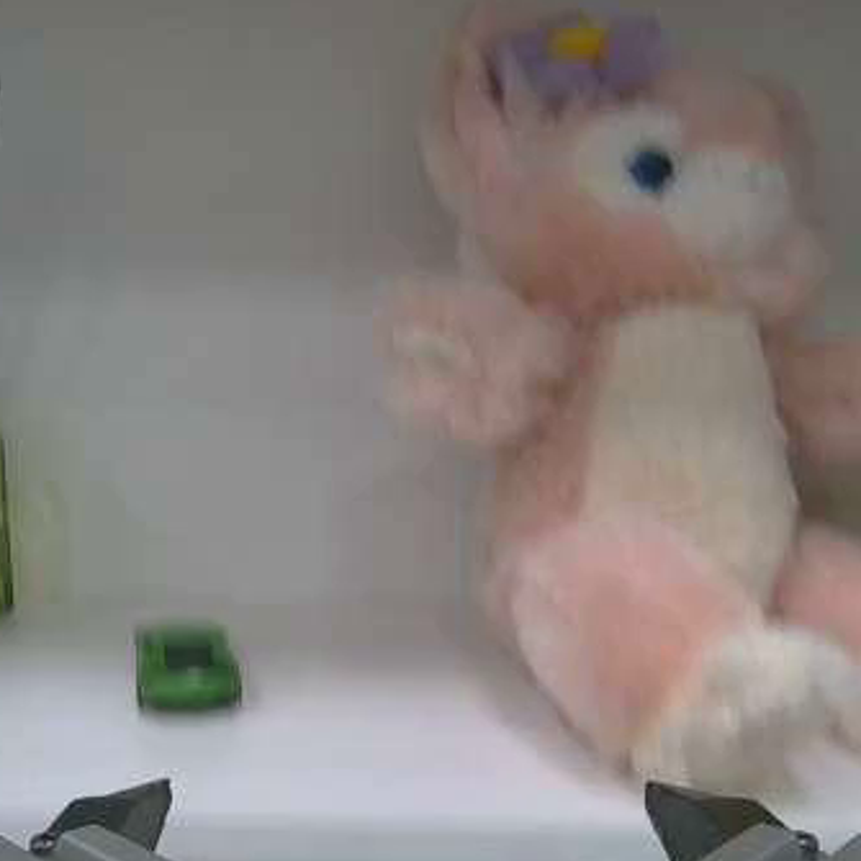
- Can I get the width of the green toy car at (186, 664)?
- 3.9 centimetres
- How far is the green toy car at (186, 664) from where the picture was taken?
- 38.0 centimetres
